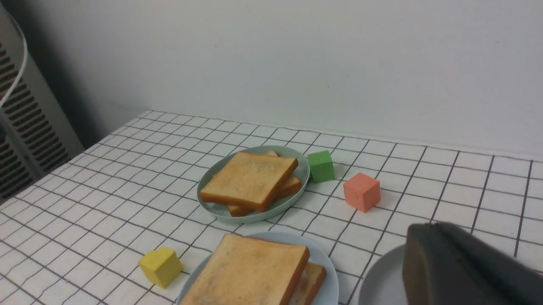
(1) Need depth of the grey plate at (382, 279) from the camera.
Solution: about 42.7 cm
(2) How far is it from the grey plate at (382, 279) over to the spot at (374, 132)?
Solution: about 30.5 cm
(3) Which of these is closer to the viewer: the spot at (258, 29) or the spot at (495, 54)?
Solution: the spot at (495, 54)
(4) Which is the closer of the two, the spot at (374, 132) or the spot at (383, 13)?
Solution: the spot at (383, 13)
